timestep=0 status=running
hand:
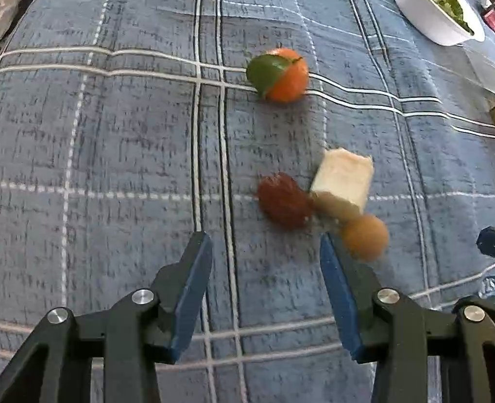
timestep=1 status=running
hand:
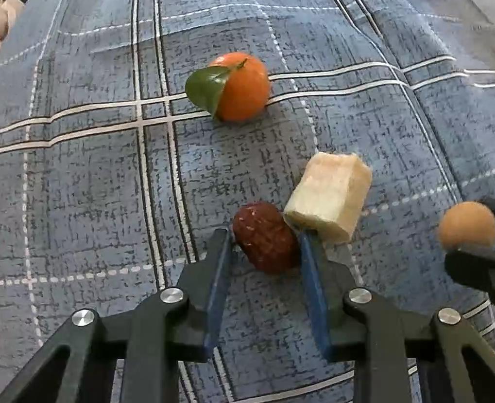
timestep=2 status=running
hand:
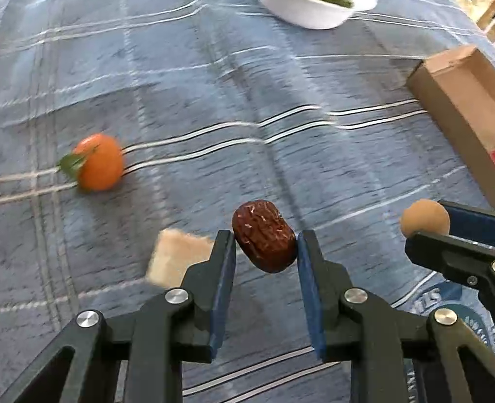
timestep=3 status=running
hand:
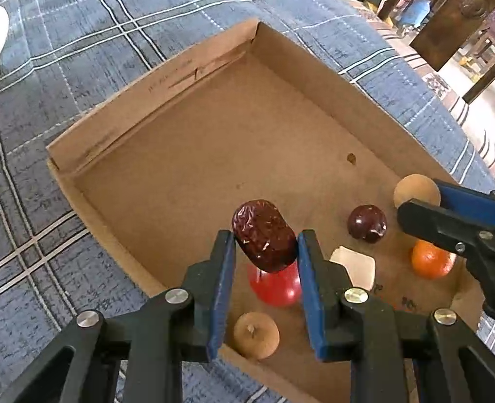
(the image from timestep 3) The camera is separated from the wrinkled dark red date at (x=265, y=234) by 0.12 m.
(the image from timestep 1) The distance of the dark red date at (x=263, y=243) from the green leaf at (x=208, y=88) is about 0.07 m.
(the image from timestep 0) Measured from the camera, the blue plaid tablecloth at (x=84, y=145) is 0.14 m away.
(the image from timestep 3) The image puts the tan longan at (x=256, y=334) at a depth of 0.15 m.
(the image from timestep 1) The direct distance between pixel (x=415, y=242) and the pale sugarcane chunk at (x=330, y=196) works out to 0.06 m.
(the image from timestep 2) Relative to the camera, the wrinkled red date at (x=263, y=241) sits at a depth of 0.12 m.
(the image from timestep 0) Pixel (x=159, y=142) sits 0.15 m from the camera.
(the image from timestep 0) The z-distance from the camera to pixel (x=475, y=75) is 0.29 m.
